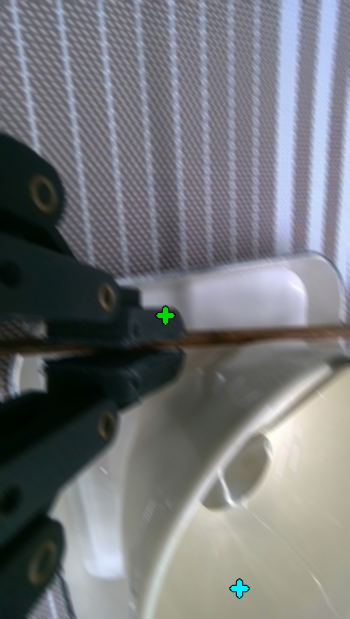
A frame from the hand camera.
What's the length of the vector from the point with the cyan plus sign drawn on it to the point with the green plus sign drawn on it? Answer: The real-world distance between the point with the cyan plus sign drawn on it and the point with the green plus sign drawn on it is approximately 4.8 inches.
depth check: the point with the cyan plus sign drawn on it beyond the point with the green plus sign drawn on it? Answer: Yes.
